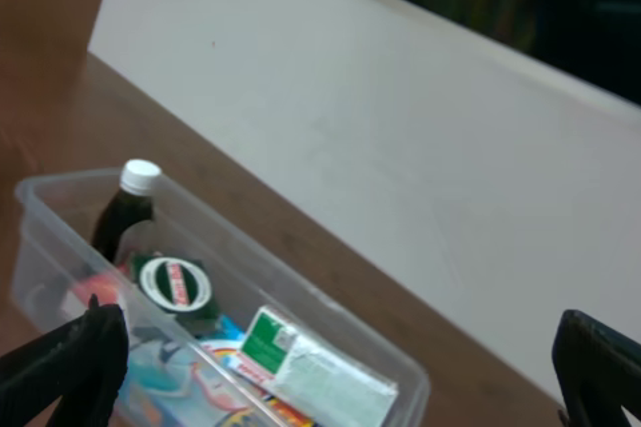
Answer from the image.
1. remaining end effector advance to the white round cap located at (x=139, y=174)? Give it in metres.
Around 0.256 metres to go.
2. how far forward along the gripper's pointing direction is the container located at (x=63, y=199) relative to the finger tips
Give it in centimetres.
Close to 22.8 centimetres.
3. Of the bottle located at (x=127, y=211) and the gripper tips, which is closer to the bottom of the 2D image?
The gripper tips are closer to the bottom edge than the bottle located at (x=127, y=211).
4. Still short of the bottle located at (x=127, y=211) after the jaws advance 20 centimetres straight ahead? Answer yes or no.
yes
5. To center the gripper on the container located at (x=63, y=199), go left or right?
Confirmed: left.
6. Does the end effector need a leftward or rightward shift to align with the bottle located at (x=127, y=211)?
I'd say left.
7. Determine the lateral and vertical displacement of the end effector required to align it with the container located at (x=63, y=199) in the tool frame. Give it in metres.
The in-plane displacement from the gripper axis to the container located at (x=63, y=199) amounts to 0.217 metres to the left and 0.079 metres down.
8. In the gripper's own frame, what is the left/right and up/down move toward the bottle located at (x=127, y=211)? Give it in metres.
The in-plane displacement from the gripper axis to the bottle located at (x=127, y=211) amounts to 0.181 metres to the left and 0.101 metres down.
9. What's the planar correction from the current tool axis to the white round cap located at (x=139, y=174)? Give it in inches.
It's 6.6 inches to the left and 2.7 inches down in the gripper's frame.
